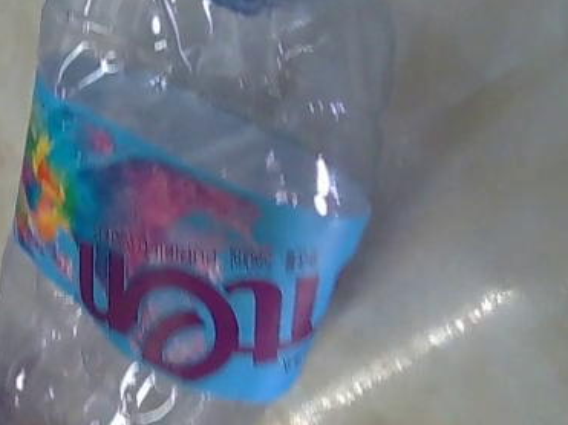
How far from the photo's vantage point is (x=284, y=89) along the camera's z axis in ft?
0.35

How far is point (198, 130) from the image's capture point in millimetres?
110

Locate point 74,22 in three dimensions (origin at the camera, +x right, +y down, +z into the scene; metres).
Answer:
(-0.042, -0.038, 0.120)

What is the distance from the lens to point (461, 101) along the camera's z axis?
0.460 feet

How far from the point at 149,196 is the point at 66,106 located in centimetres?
2.8

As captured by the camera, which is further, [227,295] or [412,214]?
[412,214]

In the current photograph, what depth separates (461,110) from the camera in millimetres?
141

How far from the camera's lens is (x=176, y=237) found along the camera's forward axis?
0.12 m

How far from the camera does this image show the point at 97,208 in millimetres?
124

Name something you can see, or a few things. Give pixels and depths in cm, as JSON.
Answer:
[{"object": "blue label", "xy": [186, 285], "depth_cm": 11.8}]

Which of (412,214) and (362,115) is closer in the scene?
(362,115)

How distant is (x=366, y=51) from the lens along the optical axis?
139mm

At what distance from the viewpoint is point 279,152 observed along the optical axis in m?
0.11

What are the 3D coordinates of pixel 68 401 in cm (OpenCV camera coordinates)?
(-5.4, 4.8, 14.4)

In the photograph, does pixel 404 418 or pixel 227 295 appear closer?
pixel 227 295

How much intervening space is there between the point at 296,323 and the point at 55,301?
6.3 cm

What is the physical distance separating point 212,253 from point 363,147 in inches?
1.47
